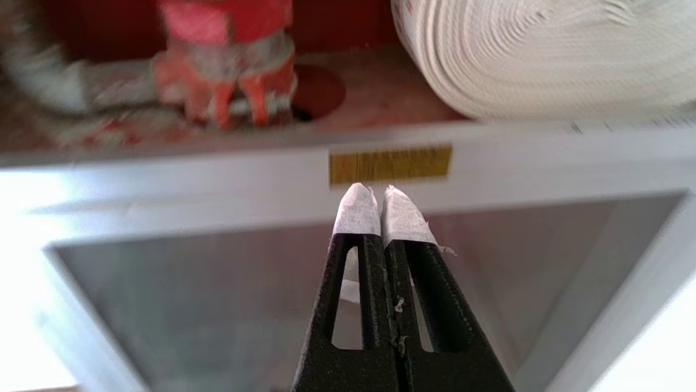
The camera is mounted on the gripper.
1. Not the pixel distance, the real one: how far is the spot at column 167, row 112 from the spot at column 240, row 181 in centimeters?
9.6 centimeters
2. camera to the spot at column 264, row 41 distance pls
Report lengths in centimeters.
34.0 centimeters
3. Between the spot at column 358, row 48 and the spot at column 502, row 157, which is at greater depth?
The spot at column 358, row 48
